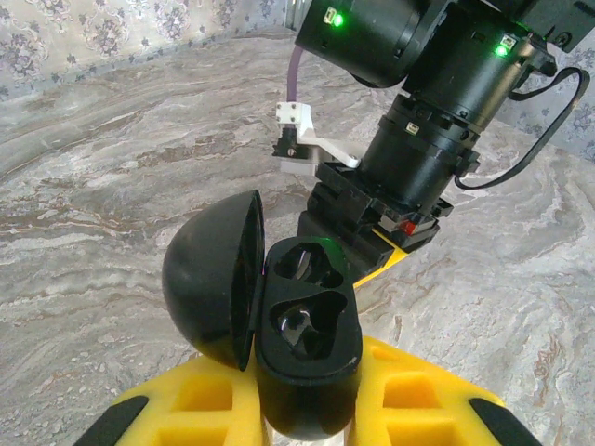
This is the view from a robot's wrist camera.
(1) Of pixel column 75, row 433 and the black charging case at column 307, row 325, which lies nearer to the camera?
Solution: black charging case at column 307, row 325
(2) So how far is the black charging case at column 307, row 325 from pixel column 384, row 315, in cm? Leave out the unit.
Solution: 24.6
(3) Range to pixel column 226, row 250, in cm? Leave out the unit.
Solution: 6.4
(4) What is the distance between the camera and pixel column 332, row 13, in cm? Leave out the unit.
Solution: 17.9
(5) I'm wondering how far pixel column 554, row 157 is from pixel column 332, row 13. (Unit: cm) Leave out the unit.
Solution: 51.7
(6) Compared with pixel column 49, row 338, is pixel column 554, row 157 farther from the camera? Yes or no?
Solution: yes
